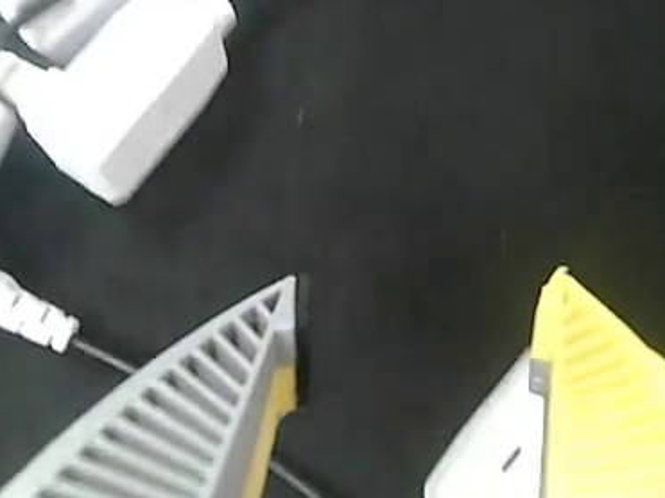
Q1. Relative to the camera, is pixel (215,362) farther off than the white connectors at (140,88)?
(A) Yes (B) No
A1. (B) No

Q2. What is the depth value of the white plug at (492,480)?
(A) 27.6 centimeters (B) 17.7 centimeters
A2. (B) 17.7 centimeters

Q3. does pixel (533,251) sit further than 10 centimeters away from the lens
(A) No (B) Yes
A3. (B) Yes

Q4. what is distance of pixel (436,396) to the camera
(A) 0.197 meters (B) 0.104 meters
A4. (A) 0.197 meters

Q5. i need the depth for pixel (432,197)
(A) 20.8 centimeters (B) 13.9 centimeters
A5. (A) 20.8 centimeters

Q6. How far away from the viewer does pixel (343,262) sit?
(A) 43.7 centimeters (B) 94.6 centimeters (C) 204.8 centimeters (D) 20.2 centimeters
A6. (D) 20.2 centimeters

